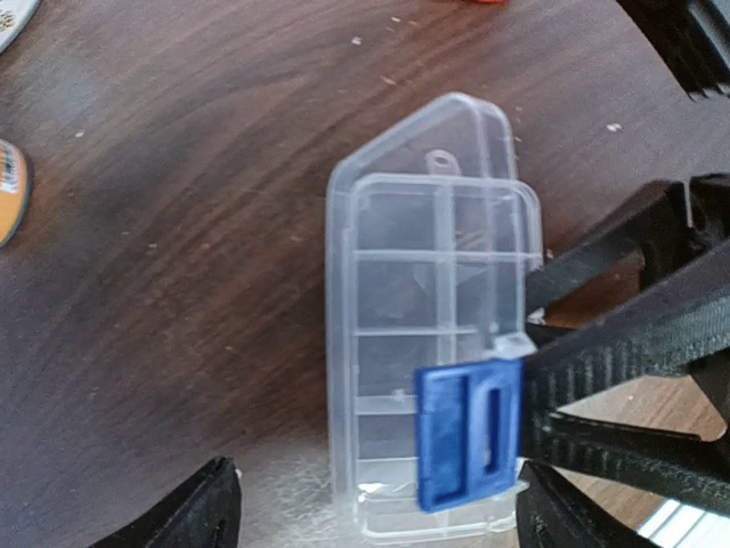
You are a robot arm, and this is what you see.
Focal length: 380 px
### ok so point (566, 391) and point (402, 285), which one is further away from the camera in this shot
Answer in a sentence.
Point (402, 285) is farther.

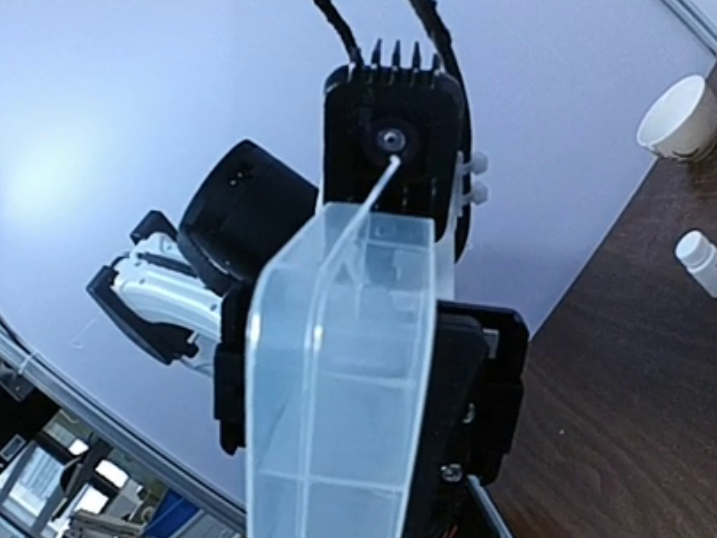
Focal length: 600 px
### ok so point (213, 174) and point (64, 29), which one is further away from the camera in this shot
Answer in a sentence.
Point (64, 29) is farther.

